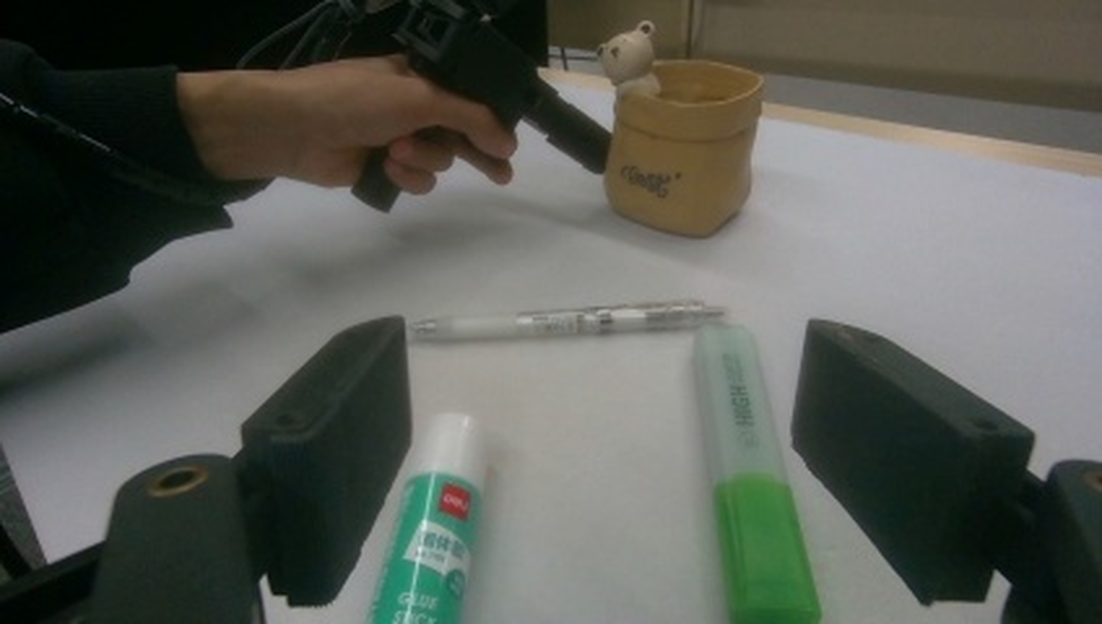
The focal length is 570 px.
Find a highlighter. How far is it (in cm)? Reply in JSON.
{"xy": [762, 552], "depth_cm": 15.9}
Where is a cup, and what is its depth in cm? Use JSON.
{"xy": [687, 128], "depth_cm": 28.2}
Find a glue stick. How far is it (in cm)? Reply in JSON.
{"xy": [427, 568], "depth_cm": 15.3}
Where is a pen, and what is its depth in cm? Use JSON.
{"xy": [658, 315], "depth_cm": 26.5}
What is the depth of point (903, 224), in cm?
31.7
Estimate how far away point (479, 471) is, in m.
0.18
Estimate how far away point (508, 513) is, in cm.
19.3
